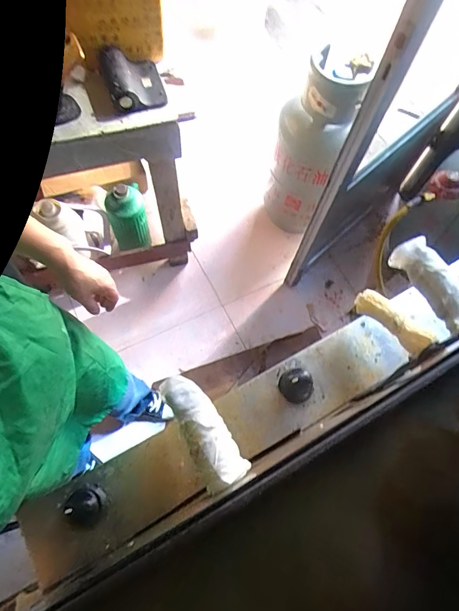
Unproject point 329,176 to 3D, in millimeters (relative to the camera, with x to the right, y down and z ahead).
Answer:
(316, -407, 1247)

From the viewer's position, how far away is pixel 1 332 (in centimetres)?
28.7

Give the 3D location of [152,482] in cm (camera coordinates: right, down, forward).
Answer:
(-10.6, 24.6, 54.7)

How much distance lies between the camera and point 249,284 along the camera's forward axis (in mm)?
1610

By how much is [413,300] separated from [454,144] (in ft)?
3.952

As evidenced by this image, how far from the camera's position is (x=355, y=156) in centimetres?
107.9

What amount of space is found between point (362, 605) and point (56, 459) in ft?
1.713

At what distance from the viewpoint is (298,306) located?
156.3cm

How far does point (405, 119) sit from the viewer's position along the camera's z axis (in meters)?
2.230

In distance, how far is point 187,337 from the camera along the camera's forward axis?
149.7 centimetres

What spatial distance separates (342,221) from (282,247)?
267 mm

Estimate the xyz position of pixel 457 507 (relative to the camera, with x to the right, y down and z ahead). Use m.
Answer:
(0.274, 0.243, 0.475)

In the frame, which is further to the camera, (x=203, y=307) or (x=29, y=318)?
(x=203, y=307)

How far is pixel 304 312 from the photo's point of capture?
155.1 cm

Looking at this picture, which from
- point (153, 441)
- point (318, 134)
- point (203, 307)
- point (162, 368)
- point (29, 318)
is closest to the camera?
point (29, 318)

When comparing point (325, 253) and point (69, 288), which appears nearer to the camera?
point (69, 288)

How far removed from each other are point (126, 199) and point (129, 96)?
450 millimetres

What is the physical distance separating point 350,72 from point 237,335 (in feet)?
3.069

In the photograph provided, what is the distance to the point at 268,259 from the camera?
1640 mm

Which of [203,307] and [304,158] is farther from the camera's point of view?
[203,307]

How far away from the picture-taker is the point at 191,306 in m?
1.554

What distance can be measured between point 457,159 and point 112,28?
1.103m

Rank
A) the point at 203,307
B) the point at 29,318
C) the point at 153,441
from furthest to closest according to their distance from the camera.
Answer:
the point at 203,307
the point at 153,441
the point at 29,318
